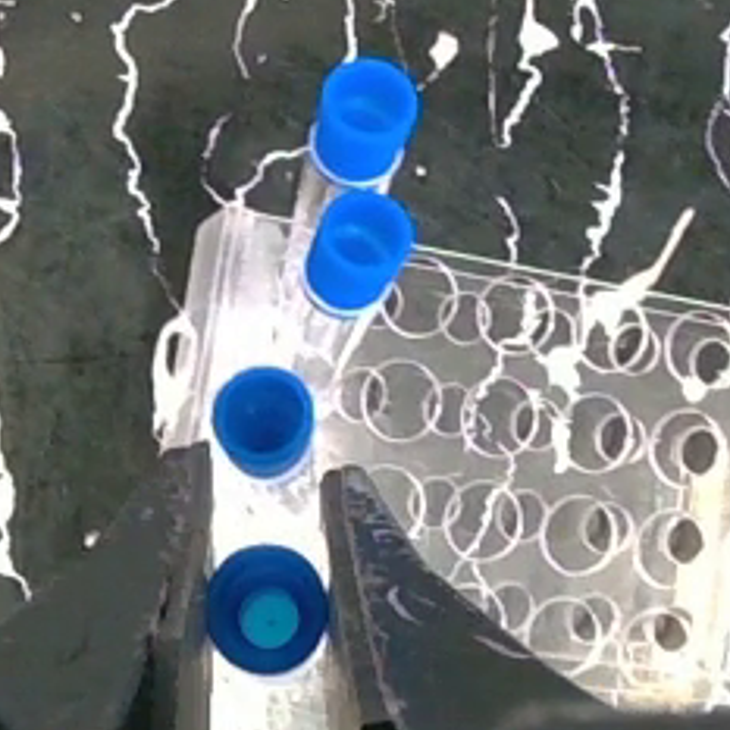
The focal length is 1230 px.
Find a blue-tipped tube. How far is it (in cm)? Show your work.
Pixel: (267, 593)
Opposite edges: (267, 546), (267, 675)
Span in the image = 675 - 546 = 129 px
Actual span ≈ 1.3 cm
Depth = focal length × actual span / span in the image = 1230 × 1.3 / 129 = 12.4 cm
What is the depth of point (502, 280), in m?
0.256
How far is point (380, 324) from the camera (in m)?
0.251
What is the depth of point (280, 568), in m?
0.124
